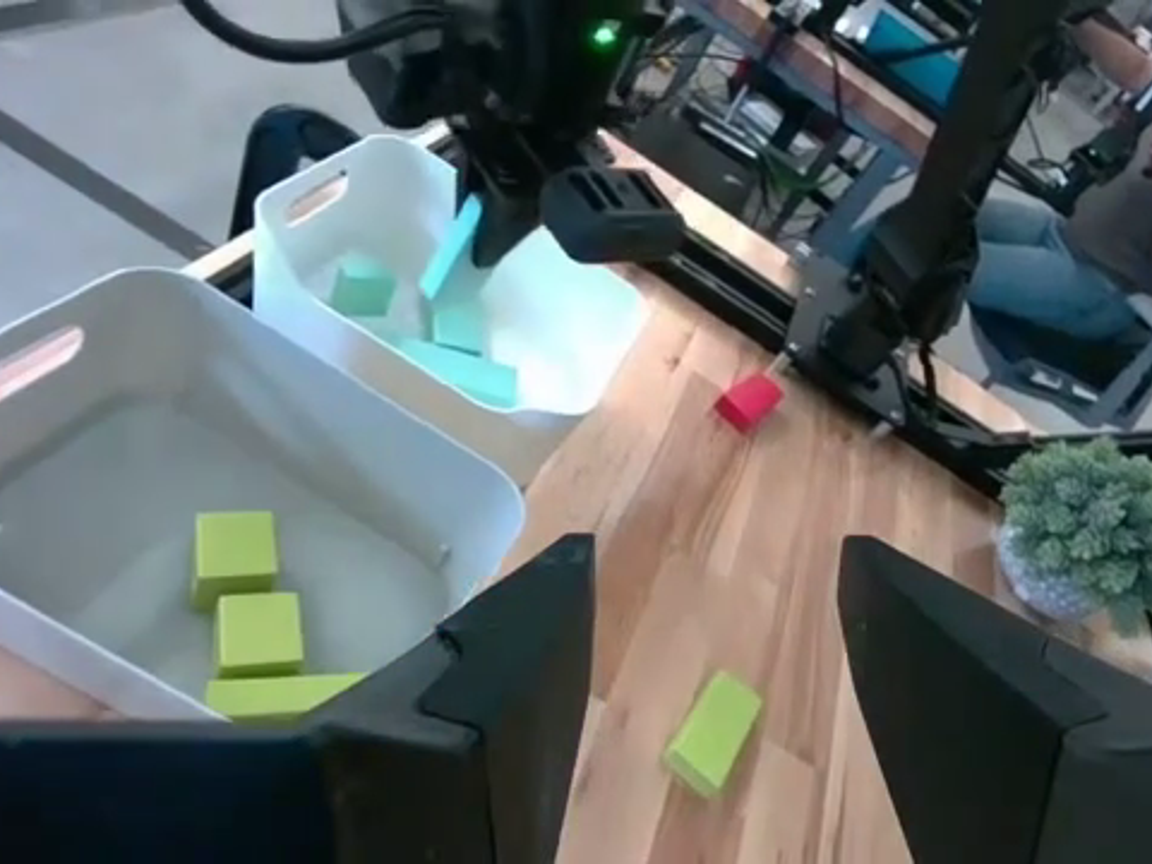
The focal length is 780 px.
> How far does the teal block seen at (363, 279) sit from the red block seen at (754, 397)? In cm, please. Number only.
29
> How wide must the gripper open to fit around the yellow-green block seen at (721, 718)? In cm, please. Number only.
3
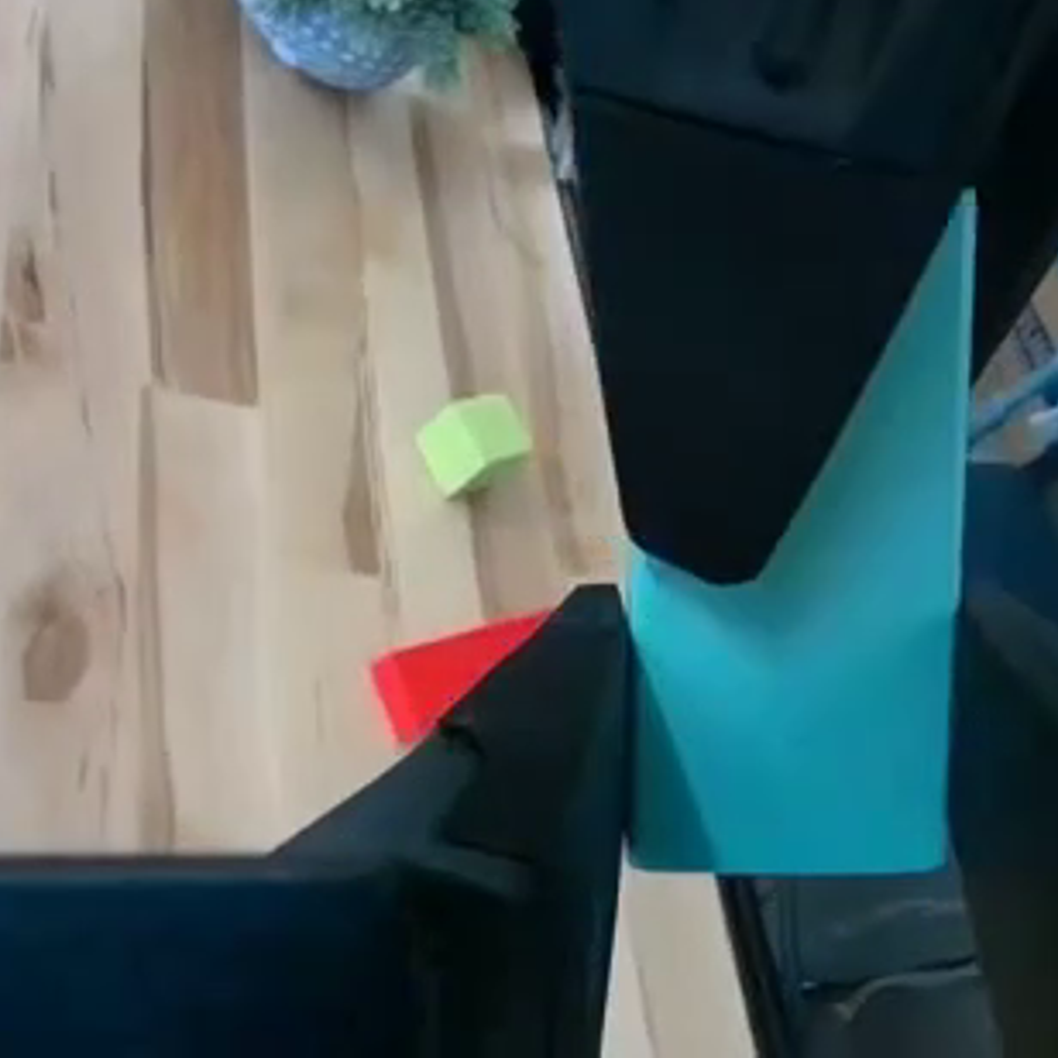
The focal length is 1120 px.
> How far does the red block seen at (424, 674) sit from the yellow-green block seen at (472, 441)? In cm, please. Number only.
10
